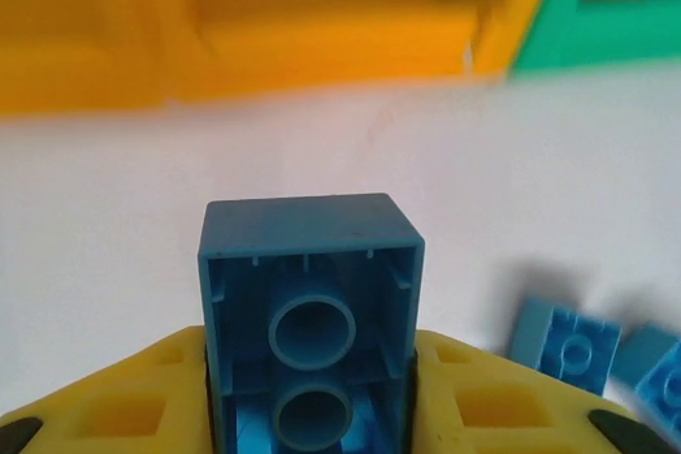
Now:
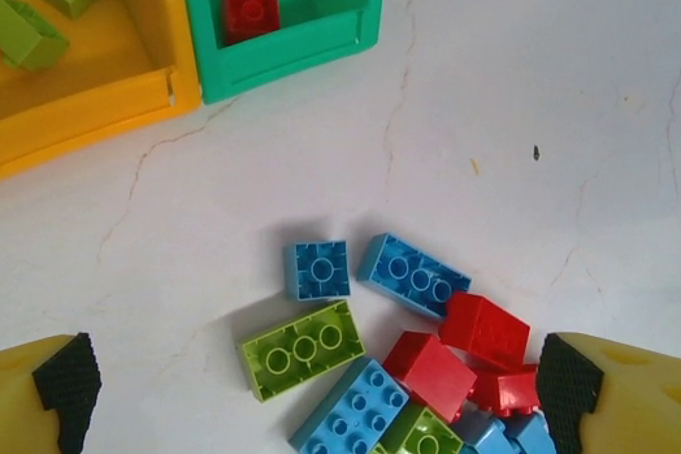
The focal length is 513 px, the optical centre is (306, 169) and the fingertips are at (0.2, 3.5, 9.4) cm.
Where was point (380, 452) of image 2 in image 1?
out of view
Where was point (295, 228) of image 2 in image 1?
[547, 273]
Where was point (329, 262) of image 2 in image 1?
[589, 345]
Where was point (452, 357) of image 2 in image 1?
out of view
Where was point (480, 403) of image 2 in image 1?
out of view
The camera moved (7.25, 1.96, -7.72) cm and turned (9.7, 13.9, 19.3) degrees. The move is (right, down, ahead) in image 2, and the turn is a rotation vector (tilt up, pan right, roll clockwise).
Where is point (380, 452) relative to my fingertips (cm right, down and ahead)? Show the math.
Match in image 1: out of view, so can't triangulate
Estimated depth ≈ 28.5 cm
Right of the camera = (x - centre x) × depth / focal length = (380 - 306) × 28.5 / 513 = 4.1 cm
Down from the camera = (y - centre y) × depth / focal length = (452 - 169) × 28.5 / 513 = 15.7 cm
From the fingertips = (right, down, depth) - fingertips = (4.1, 15.7, 28.5) - (0.2, 3.5, 9.4) = (3.9, 12.2, 19.1) cm
Between the fingers? no
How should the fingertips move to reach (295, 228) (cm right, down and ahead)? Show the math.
Match in image 1: (547, 273)
Lens distortion: small
Corrected for the turn = (547, 273) rotated by (-9.7, -13.9, -19.3) degrees = (449, 290)
Disparity in x = 449 - 295 = 154 px
Pixels from centre = 449 - 306 = 143 px
Depth = (focal length × move right - pixels from centre × move ahead) / disparity = (513 × 7.25 - 143 × (-7.72)) / 154 = (3719.25 - (-1103.96)) / 154 = 4823.21 / 154 = 31.3 cm
Right of the camera = (x - centre x) × depth / focal length = (295 - 306) × 31.3 / 513 = -0.7 cm
Down from the camera = (y - centre y) × depth / focal length = (228 - 169) × 31.3 / 513 = 3.6 cm
From the fingertips = (right, down, depth) - fingertips = (-0.7, 3.6, 31.3) - (0.2, 3.5, 9.4) = (-0.9, 0.1, 21.9) cm
Between the fingers? no
